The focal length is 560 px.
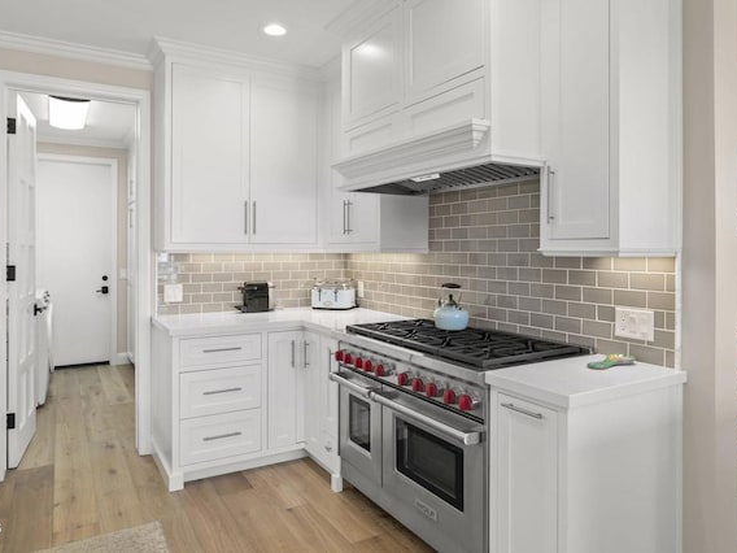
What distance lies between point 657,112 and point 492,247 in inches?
41.5

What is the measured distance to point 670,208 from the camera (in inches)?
79.8

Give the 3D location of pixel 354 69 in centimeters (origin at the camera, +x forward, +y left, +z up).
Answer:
(301, 7, 112)

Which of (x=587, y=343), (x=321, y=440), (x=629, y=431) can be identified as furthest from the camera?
(x=321, y=440)

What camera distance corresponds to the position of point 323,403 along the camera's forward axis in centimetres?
325

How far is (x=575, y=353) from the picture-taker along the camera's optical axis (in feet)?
7.58

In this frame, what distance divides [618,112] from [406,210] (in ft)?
5.11

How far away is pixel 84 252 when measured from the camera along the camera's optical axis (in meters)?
6.33

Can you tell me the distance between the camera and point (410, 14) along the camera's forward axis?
8.44 ft

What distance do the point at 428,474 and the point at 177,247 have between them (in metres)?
2.04

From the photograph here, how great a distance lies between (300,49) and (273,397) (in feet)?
7.12

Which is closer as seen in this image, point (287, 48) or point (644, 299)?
point (644, 299)

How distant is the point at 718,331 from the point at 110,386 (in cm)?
522

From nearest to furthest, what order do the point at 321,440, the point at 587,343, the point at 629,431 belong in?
the point at 629,431 < the point at 587,343 < the point at 321,440

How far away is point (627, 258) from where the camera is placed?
2.23 m

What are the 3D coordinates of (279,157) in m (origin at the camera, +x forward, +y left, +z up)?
(3.75, 0.60, 0.80)

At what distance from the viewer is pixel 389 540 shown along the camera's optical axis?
2594 mm

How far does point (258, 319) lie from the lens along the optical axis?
347 cm

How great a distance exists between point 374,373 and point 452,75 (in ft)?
4.54

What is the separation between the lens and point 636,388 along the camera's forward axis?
1884 mm

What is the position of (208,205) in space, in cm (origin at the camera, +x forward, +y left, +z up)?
(350, 102, 45)

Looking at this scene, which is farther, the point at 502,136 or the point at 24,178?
the point at 24,178

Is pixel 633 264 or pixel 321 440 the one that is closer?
pixel 633 264
